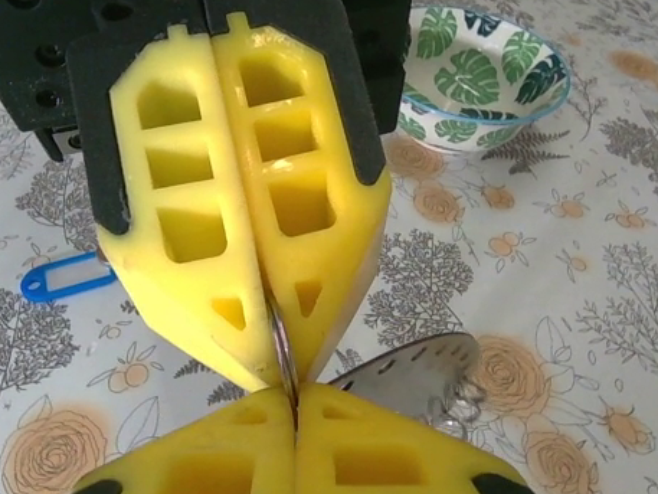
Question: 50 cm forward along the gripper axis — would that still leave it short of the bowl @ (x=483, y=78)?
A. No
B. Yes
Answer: A

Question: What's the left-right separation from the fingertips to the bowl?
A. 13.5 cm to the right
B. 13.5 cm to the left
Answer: A

